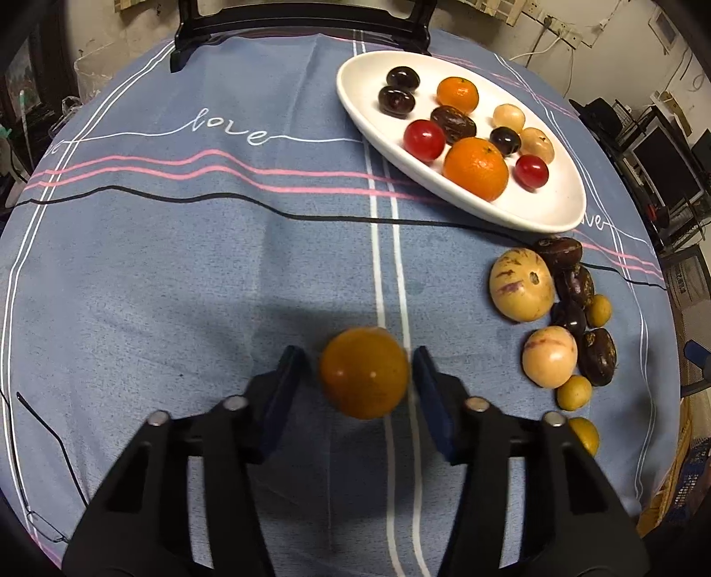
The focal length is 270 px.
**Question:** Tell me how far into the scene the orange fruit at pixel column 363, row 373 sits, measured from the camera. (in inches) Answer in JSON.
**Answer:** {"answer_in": 3.8}

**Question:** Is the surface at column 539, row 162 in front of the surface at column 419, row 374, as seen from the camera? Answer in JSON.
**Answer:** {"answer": false}

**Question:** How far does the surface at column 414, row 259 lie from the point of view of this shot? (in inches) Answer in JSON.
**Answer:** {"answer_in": 6.3}

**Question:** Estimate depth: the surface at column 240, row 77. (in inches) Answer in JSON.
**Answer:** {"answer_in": 7.9}

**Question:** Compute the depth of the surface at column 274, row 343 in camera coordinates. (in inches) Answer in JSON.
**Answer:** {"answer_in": 4.8}

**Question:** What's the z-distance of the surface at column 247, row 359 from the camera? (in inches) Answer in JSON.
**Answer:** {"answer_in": 4.6}

